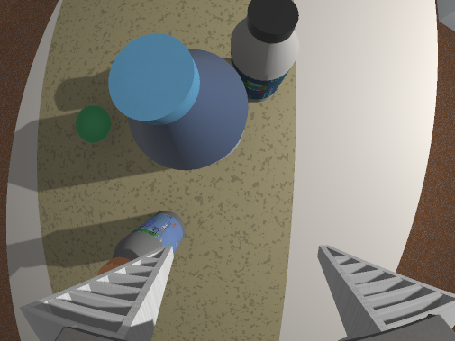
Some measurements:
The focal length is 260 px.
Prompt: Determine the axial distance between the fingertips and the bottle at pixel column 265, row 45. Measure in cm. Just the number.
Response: 6.9

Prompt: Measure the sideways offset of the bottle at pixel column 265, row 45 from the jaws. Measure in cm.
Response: right 1.4

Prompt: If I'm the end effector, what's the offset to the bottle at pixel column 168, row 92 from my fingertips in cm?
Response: left 2.5, up 6.5, back 1.1

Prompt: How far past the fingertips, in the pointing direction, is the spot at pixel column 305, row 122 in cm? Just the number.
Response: 18.6

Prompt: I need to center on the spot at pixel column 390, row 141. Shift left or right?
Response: right

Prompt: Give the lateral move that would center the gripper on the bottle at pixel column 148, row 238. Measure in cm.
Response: left 7.3

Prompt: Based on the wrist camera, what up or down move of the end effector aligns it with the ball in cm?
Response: up 4.4

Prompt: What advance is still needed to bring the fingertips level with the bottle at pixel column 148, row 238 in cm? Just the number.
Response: 7.7

